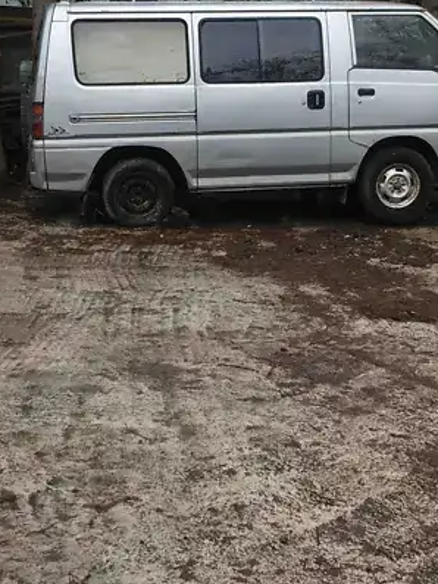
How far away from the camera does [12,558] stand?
350 centimetres

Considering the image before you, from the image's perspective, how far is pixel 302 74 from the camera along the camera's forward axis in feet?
27.9

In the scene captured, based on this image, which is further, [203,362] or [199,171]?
[199,171]

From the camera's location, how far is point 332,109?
8.51m

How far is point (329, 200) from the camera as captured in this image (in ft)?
31.3

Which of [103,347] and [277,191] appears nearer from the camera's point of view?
[103,347]

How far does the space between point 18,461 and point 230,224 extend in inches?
201

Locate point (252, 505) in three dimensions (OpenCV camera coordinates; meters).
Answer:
(0.13, 0.86, 3.87)

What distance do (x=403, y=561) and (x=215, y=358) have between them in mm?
2235

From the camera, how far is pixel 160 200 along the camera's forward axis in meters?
8.70

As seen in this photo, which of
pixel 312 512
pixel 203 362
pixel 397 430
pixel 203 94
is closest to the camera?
pixel 312 512

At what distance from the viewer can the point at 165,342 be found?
19.1 ft

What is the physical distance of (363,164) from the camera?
28.9 ft

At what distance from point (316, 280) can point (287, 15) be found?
2700 millimetres

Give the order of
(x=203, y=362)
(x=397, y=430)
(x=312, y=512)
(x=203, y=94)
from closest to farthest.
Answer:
(x=312, y=512), (x=397, y=430), (x=203, y=362), (x=203, y=94)

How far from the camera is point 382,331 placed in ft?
19.8

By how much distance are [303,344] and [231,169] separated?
3.15m

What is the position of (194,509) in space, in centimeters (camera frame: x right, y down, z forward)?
(-10, 87, 384)

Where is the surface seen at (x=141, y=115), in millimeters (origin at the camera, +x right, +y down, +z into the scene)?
(-674, -1543, 8300)

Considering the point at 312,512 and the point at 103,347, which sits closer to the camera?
the point at 312,512

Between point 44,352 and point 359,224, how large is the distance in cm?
431

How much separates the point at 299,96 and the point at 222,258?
174 centimetres

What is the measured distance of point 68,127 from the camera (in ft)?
27.0
